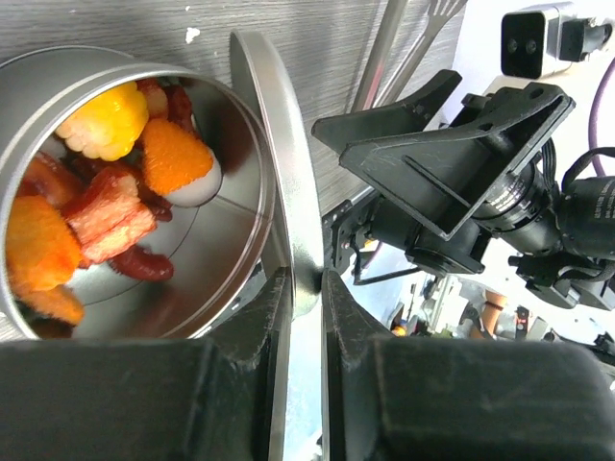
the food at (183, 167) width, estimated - 42mm
